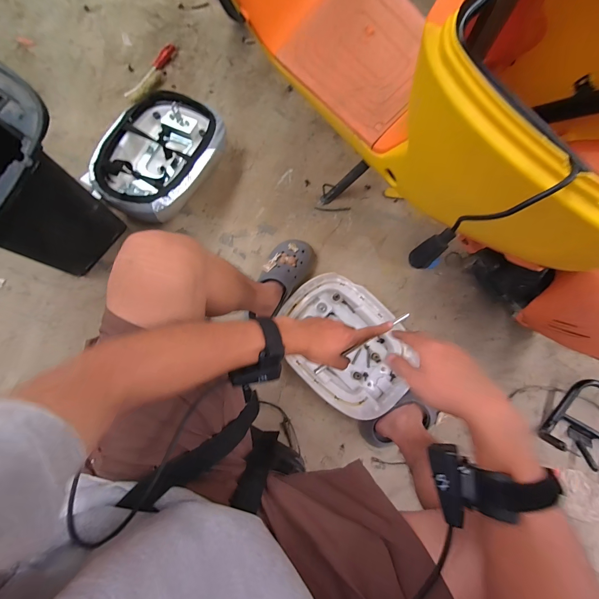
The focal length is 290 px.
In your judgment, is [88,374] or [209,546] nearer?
[88,374]

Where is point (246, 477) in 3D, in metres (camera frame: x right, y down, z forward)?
(-0.074, 0.244, 0.393)

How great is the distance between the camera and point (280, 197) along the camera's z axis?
0.82 metres

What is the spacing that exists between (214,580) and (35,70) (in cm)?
130.5

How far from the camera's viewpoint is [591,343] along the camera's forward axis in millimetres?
459

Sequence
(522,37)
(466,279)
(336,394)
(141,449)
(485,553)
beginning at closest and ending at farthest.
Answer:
1. (485,553)
2. (141,449)
3. (522,37)
4. (336,394)
5. (466,279)

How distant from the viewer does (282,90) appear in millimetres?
884

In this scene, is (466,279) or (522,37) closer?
(522,37)

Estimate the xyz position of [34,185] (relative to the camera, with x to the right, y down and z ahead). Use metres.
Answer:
(-0.465, -0.199, 0.501)

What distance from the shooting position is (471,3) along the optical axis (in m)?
0.29

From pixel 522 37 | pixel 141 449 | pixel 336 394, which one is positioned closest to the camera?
pixel 141 449

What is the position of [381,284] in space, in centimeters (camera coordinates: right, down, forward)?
(22.6, -4.1, 79.0)

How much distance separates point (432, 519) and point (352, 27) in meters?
0.89

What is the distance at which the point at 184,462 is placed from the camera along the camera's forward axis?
379mm

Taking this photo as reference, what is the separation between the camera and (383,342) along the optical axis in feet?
2.42

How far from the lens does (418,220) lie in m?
0.81

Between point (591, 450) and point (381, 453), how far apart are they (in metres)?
0.52

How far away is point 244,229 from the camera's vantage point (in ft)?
2.65

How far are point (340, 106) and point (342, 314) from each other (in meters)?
0.48

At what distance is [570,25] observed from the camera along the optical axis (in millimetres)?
409

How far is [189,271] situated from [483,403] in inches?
13.60

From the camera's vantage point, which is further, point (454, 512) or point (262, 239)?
point (262, 239)

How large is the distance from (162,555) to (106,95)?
1.15 metres
